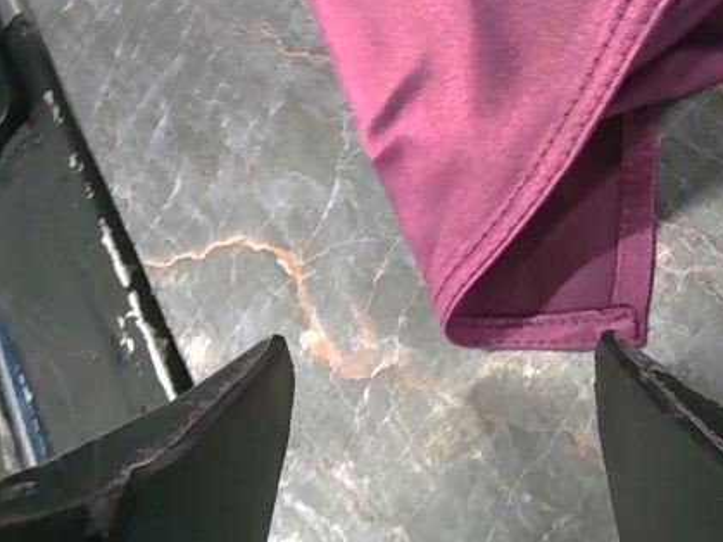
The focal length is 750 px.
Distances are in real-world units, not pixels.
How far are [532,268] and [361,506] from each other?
7.6cm

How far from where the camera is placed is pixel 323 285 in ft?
0.71

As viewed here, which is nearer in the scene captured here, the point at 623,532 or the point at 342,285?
the point at 623,532

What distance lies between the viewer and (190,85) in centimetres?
26.3

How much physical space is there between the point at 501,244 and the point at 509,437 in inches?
2.00

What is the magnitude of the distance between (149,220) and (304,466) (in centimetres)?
10.5

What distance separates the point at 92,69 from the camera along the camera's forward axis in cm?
29.6

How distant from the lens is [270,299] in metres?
0.23

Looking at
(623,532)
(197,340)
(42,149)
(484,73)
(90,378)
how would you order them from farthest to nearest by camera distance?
(42,149) → (90,378) → (197,340) → (484,73) → (623,532)

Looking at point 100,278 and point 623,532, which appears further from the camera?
point 100,278

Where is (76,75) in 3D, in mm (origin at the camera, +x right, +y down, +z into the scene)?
(-108, -76, 301)

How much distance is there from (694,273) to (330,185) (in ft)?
0.35

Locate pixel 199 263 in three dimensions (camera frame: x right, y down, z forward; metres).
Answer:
(-0.051, -0.002, 0.245)

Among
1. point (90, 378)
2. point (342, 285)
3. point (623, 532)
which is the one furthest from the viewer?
point (90, 378)

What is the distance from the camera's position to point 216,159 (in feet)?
0.82

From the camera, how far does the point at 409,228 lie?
0.580 ft

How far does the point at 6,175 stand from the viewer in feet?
1.02

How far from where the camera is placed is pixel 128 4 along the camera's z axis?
29.1 centimetres

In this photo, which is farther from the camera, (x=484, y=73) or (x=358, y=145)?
(x=358, y=145)

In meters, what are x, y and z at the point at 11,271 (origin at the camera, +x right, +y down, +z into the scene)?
(-0.130, 0.000, 0.296)

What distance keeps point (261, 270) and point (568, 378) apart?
0.332 feet

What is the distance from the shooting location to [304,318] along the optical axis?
21.7 cm
